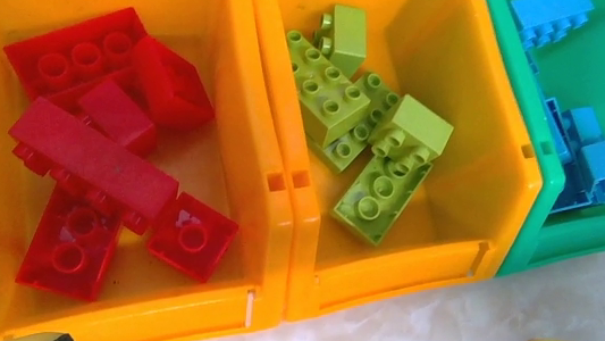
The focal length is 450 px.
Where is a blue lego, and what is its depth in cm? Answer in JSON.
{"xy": [546, 15], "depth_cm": 26.6}
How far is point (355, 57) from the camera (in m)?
0.251
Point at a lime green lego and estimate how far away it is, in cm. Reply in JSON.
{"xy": [339, 38], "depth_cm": 24.9}
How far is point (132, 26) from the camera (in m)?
0.219
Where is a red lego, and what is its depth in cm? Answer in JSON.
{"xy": [193, 236], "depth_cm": 21.0}
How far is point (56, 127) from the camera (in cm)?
17.4
